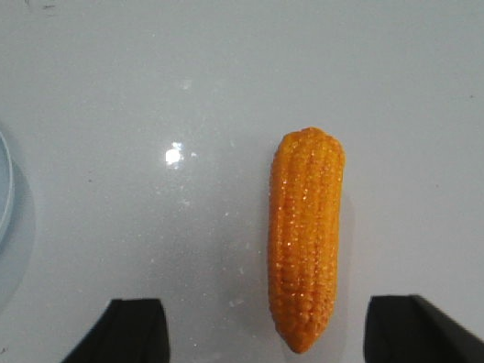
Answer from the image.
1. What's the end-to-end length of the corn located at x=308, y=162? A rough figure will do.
134 millimetres
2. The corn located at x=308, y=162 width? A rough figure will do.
40 millimetres
